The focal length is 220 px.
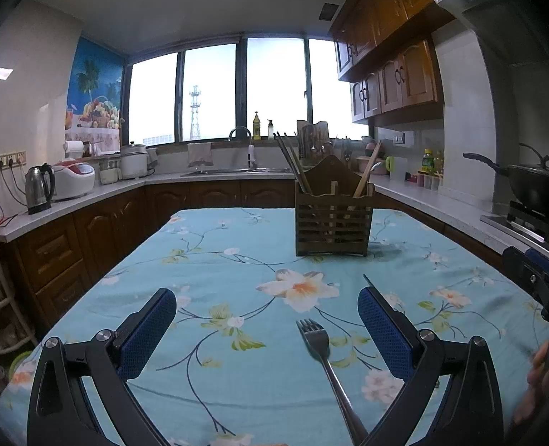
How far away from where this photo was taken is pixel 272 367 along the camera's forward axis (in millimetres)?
173

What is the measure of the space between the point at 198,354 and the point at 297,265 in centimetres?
22.6

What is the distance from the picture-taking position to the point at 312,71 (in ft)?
5.928

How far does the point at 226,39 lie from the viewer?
1623mm

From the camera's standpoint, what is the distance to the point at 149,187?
1369 millimetres

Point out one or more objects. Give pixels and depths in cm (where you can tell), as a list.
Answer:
- kettle [38, 189]
- metal fork [328, 366]: 17.1 cm
- blue floral table [212, 262]: 36.9 cm
- sink [240, 171]
- wooden slatted utensil holder [334, 223]: 38.5 cm

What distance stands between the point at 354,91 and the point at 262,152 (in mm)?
1056

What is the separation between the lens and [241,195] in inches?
55.73

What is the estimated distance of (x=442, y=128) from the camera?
98.5cm

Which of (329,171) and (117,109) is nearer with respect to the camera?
(329,171)

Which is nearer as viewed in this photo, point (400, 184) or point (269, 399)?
point (269, 399)

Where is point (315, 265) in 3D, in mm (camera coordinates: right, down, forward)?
(71, 72, 368)

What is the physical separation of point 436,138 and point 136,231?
2.073 m

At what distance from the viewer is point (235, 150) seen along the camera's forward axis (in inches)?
72.94

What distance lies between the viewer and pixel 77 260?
2.324 feet

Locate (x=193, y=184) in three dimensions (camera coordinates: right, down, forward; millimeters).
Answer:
(-534, -256, 1381)

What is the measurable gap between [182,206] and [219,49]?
66.85 inches

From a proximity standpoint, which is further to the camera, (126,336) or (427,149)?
(427,149)
